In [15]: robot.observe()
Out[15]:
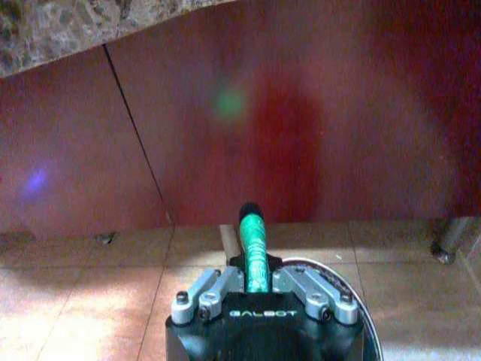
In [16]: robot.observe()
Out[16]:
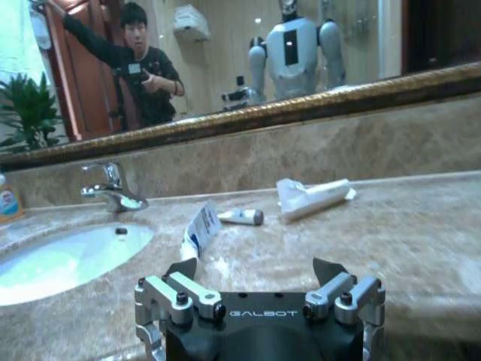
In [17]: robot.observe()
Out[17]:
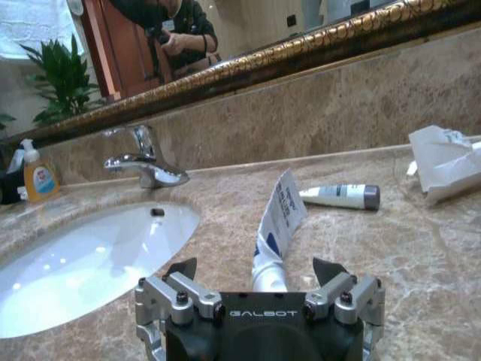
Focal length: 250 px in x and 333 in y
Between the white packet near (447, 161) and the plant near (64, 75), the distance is 1306 millimetres.
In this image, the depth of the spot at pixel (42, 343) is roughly 239 millimetres.
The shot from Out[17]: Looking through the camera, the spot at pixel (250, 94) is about 531 millimetres away.
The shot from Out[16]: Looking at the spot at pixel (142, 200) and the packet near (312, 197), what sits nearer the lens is the packet near (312, 197).
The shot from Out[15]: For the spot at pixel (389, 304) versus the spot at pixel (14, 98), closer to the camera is the spot at pixel (14, 98).
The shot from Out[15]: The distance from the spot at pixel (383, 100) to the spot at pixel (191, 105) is 332 millimetres.
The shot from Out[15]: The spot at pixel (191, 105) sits 447 millimetres from the camera.
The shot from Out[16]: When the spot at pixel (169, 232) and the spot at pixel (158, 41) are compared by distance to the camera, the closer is the spot at pixel (169, 232).
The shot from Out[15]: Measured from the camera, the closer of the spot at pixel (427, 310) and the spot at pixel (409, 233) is the spot at pixel (427, 310).
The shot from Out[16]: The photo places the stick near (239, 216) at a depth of 514 millimetres.
